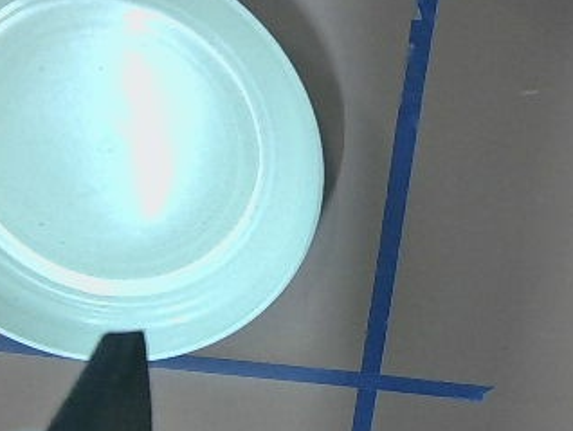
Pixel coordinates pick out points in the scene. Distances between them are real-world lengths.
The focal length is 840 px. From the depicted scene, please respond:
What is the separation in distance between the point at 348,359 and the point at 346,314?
1.07 inches

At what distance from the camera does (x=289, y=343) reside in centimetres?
43.0

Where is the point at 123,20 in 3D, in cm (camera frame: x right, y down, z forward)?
(-6.8, -8.2, 35.3)

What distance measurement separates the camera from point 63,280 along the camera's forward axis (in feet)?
1.352

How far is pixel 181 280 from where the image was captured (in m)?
0.406

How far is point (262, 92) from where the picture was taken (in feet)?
1.174

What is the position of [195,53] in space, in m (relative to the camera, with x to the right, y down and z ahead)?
(-0.039, -0.069, 0.357)

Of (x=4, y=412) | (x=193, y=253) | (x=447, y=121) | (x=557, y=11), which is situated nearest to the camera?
(x=557, y=11)

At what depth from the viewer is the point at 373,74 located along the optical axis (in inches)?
14.24

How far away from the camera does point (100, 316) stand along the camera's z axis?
41.4 cm

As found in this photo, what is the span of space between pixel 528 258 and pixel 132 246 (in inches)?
7.38

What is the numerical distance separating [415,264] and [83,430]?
0.988ft

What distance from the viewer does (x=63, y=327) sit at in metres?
0.413

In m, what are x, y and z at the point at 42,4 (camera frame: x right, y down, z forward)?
(-0.101, -0.088, 0.350)

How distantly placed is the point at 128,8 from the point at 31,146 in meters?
0.081

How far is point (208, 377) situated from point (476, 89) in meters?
0.203

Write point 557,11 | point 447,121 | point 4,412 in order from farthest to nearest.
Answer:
point 4,412, point 447,121, point 557,11

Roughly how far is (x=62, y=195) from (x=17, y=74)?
0.059 meters

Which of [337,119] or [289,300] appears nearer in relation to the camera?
[337,119]

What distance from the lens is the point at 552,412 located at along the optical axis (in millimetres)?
437

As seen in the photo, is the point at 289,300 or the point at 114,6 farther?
the point at 289,300

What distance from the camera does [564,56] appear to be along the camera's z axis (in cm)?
35.1
